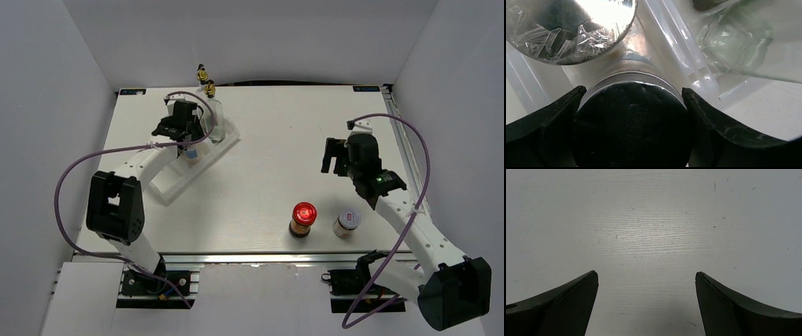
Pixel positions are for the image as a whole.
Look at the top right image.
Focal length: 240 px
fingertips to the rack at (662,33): 6 centimeters
